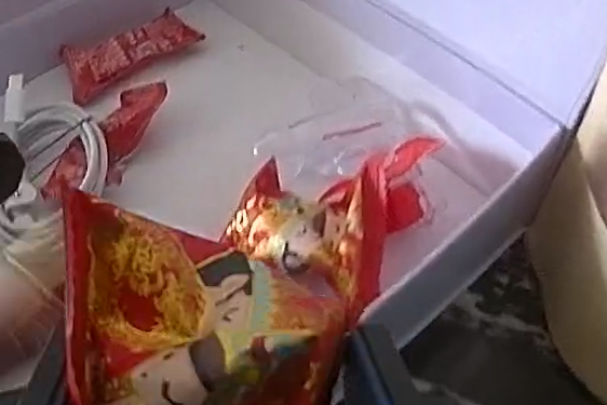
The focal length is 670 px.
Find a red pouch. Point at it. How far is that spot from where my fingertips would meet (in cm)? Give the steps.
Where the fingertips would meet: at (223, 344), depth ≈ 12.9 cm
Red pouch: at (104, 64), depth ≈ 30.7 cm
Forward = object depth - fingertip depth = 30.7 - 12.9 = 17.8 cm
Right of the fingertips ≈ -5.4 cm
Down from the fingertips ≈ -8.2 cm
Straight-line distance = √(forward² + right² + down²) = √(17.8² + (-5.4)² + (-8.2)²) = 20.3 cm
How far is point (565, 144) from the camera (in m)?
0.206
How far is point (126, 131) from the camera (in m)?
0.270
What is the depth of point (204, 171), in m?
0.271
